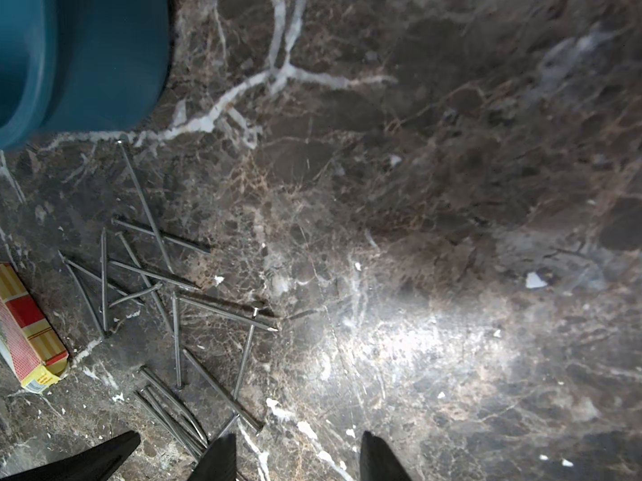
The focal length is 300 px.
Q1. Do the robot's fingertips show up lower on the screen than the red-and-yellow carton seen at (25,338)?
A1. yes

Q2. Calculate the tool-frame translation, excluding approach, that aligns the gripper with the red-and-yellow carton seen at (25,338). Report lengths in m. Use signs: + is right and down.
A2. [-0.231, 0.071]

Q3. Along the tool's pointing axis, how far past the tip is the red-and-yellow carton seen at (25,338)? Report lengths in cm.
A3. 14.3

